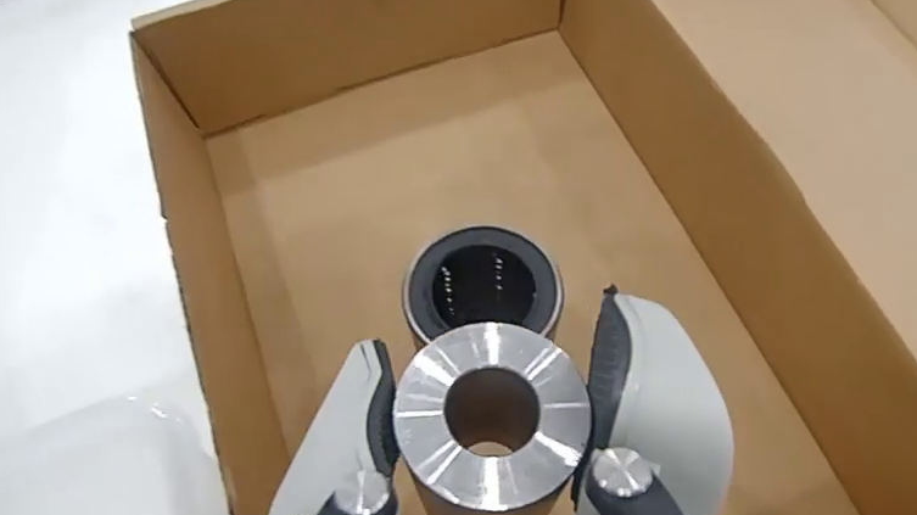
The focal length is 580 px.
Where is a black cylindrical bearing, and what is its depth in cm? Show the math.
Location: (419, 287)
Edges: (403, 288), (557, 278)
Apparent size = √((557 - 403)² + (288 - 278)²) = 154 px
Real size ≈ 4.9 cm
Depth = focal length × real size / apparent size = 580 × 4.9 / 154 = 18.5 cm
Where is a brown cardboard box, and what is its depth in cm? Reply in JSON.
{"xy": [316, 197], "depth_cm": 27.9}
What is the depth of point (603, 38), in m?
0.282
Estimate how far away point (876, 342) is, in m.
0.191
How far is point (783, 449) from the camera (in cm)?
23.2
